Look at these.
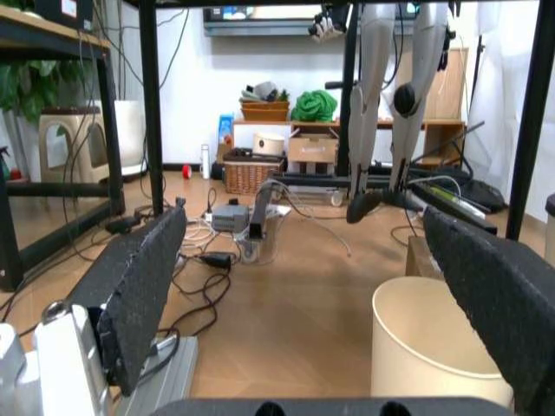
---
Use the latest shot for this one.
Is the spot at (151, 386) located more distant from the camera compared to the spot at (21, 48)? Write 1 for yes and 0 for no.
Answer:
0
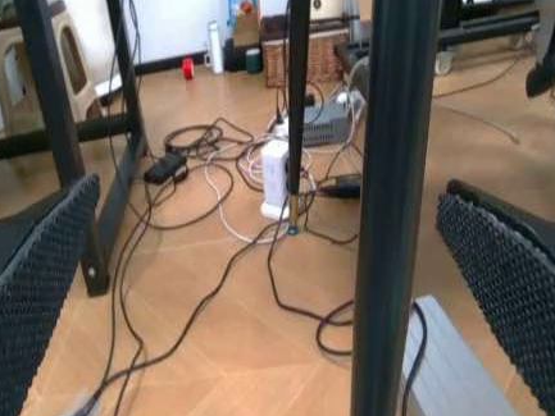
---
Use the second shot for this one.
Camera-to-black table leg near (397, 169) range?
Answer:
The black table leg near (397, 169) sits about 31.7 cm away.
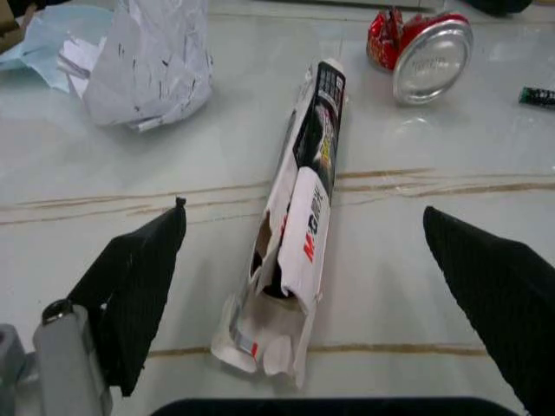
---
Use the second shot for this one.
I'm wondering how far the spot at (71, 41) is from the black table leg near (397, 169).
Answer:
190.8 cm or so.
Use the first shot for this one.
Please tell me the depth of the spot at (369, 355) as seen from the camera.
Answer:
77.4 cm from the camera.
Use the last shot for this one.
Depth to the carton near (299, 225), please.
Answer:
Around 10.5 cm.
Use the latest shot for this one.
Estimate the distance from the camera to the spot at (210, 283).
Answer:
It's roughly 12.1 cm from the lens.
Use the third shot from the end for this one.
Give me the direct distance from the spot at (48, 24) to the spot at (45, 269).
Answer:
Straight line: 74.2 cm.
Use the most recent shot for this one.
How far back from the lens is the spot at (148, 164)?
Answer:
It's 17.5 cm away.
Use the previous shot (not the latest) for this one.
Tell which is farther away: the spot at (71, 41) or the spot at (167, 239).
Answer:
I think the spot at (71, 41).
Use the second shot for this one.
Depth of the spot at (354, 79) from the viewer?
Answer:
It's about 160.9 cm away.
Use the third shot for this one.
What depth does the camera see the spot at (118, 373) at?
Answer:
It's about 7.1 cm away.
